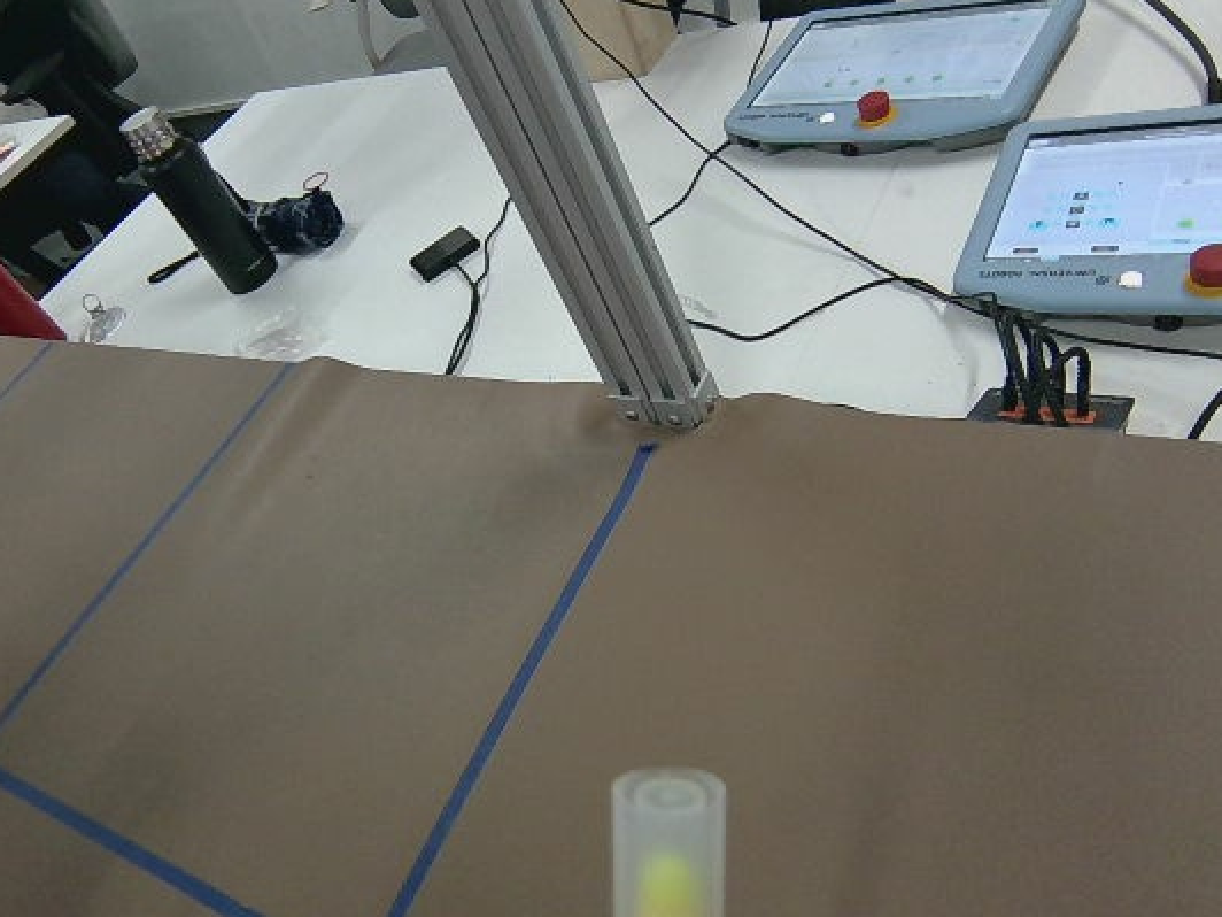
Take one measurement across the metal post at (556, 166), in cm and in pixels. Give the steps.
Actual size ~ 6.4 cm
Endpoints: (510, 189), (611, 139)
Size in pixels = sqrt((611 - 510)**2 + (189 - 139)**2) = 113 px
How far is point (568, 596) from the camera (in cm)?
63.7
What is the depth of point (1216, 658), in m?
0.467
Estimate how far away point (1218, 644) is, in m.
0.471
